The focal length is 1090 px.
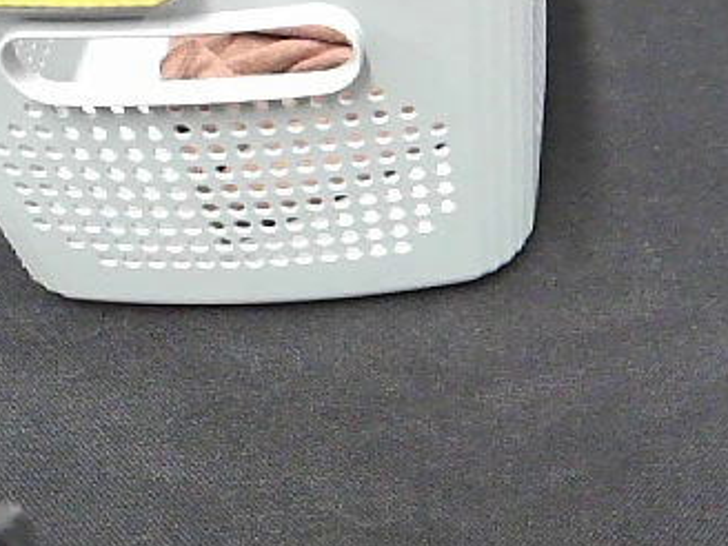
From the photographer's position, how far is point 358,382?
1.491ft

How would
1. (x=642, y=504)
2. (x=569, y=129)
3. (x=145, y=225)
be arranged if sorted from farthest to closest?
1. (x=569, y=129)
2. (x=145, y=225)
3. (x=642, y=504)

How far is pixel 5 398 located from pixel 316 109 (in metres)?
0.19

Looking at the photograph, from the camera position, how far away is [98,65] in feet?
1.83

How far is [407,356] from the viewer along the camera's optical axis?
1.504 ft

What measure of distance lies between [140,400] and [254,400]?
0.05 m

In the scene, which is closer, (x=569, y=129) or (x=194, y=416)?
(x=194, y=416)

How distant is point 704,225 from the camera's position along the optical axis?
1.571 ft

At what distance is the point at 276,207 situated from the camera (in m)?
0.44

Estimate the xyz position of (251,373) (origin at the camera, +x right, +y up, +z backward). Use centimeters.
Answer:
(-4.7, -4.3, -46.8)

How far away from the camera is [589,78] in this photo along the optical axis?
55.8cm

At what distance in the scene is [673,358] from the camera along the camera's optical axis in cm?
43.3

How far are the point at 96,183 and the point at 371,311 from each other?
12.5 cm

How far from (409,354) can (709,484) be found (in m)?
0.13

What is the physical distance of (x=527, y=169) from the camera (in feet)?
1.45

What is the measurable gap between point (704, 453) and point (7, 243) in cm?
33.6

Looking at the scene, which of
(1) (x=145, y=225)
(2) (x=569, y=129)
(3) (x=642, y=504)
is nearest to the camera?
(3) (x=642, y=504)

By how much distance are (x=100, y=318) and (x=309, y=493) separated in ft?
0.46

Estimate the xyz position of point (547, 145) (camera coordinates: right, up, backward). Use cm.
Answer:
(9.0, 6.3, -53.1)

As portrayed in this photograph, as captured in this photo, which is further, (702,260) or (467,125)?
(702,260)

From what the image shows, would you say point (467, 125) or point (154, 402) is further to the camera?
point (154, 402)

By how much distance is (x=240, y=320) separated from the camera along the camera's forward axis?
488 millimetres

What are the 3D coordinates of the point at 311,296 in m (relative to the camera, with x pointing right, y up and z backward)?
(-0.022, -0.010, -0.479)
